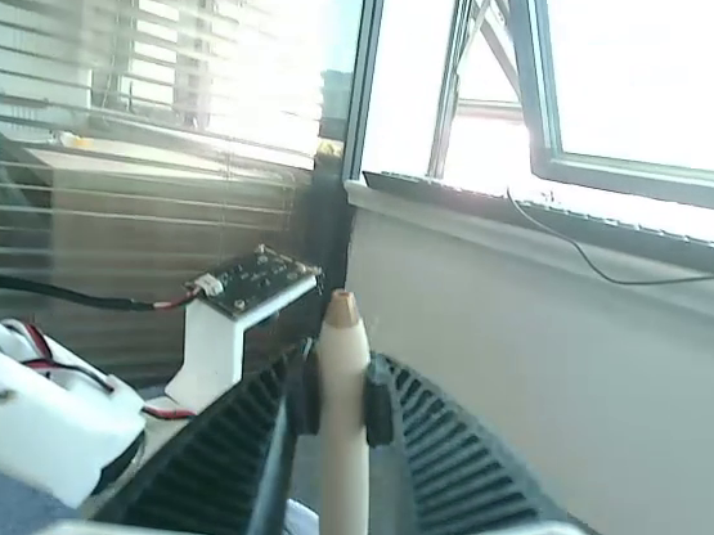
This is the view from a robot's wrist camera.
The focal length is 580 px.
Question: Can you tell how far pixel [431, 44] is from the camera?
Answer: Roughly 0.859 metres

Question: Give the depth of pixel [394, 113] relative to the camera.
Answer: Roughly 0.846 metres

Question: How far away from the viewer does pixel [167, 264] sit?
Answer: Roughly 0.740 metres

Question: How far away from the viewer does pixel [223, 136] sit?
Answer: Roughly 0.738 metres

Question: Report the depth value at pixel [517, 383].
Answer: Roughly 0.626 metres

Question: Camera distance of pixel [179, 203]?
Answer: Roughly 0.730 metres

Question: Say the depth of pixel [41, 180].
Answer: Roughly 0.636 metres

